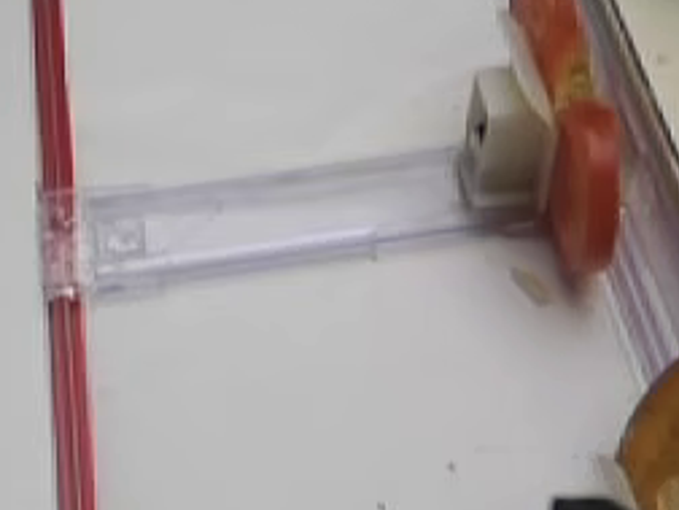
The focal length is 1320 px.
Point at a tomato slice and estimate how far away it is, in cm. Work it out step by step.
Pixel: (588, 128)
Edges: (584, 101), (584, 276)
Span in the image = 276 - 101 = 175 px
Actual span ≈ 4.7 cm
Depth = focal length · actual span / span in the image = 1320 · 4.7 / 175 = 35.5 cm
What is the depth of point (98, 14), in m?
0.466
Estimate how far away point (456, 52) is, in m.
0.445
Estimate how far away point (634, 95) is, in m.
0.414
